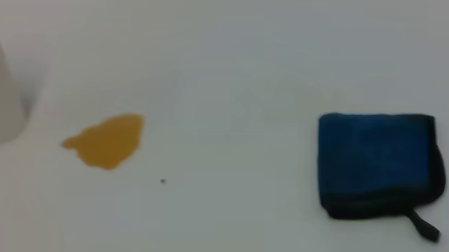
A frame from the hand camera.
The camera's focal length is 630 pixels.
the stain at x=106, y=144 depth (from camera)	639 mm.
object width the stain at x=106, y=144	69 mm.
